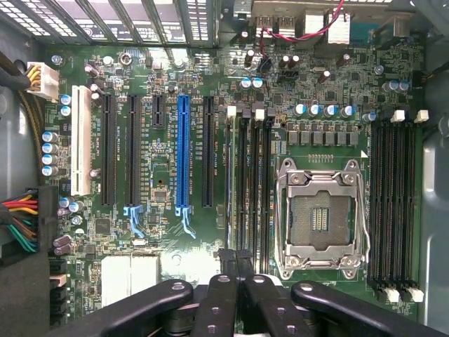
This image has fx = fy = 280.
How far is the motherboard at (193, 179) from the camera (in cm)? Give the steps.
Physical size ~ 31.7 cm
Edge pixels: (46, 180), (419, 179)
Apparent size = sqrt((419 - 46)**2 + (180 - 179)**2) = 373 px
Distance from the camera = focal length * physical size / apparent size = 280 * 31.7 / 373 = 23.8 cm
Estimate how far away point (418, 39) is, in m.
0.237
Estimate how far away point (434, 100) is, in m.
0.227
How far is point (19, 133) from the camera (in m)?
0.208
